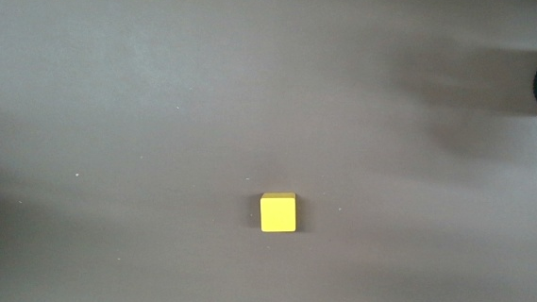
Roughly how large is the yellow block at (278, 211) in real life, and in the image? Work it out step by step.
Physical size ≈ 5.7 cm
Edge pixels: (278, 192), (278, 232)
Size in the image = 232 − 192 = 40 px
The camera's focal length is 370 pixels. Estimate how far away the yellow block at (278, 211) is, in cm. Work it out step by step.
Depth = focal length × physical size / size in the image = 370 × 5.7 / 40 = 52.7 cm
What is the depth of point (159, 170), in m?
0.56
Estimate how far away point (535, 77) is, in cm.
54.3
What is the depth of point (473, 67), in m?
0.54
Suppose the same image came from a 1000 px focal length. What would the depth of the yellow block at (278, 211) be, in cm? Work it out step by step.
Depth = focal length × physical size / size in the image = 1000 × 5.7 / 40 = 142.5 cm
